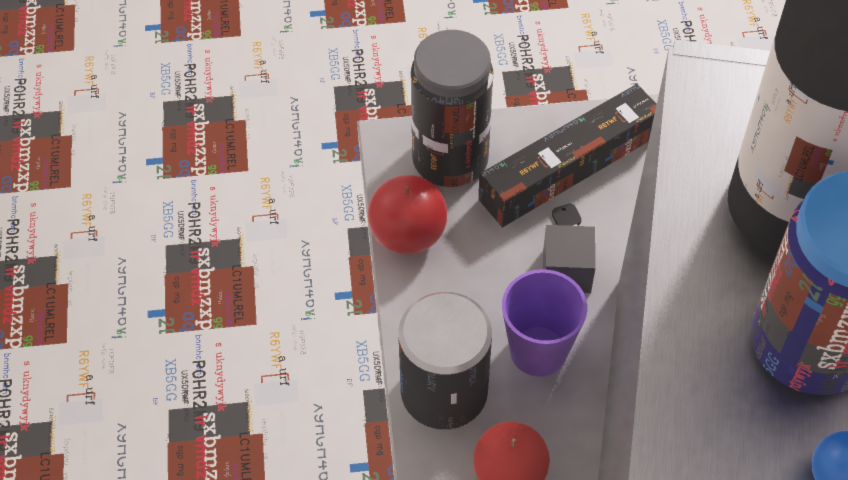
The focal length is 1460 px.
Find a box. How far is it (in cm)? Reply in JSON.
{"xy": [567, 155], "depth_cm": 132.0}
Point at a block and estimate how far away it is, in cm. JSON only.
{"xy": [571, 253], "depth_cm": 126.5}
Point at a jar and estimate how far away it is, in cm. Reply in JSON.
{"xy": [451, 107], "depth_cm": 124.7}
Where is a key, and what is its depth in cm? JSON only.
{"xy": [566, 215], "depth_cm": 133.3}
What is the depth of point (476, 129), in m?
1.285
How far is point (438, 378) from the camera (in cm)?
114.0
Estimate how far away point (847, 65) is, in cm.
77.2
